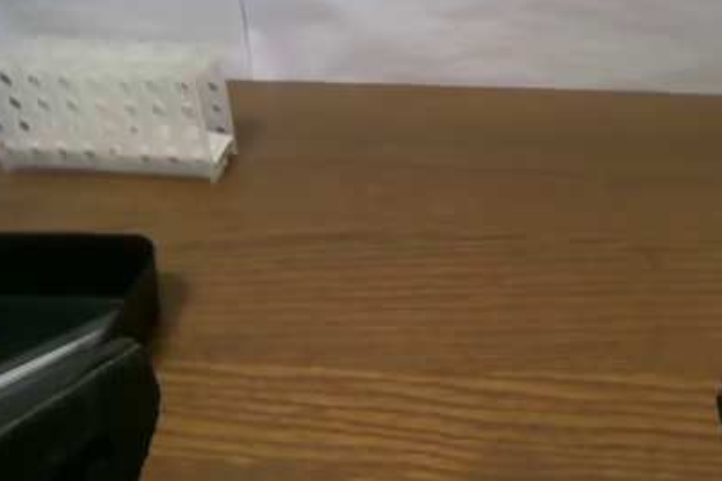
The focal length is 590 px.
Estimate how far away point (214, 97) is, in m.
0.454
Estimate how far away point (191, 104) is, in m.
0.439
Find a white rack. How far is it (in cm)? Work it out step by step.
Pixel: (90, 106)
Opposite edges: (92, 170), (99, 41)
Size in pixels = sqrt((99 - 92)**2 + (170 - 41)**2) = 129 px
Real size ~ 10.5 cm
Distance from the camera = focal length * real size / size in pixels = 590 * 10.5 / 129 = 48.0 cm
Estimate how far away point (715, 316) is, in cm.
35.5
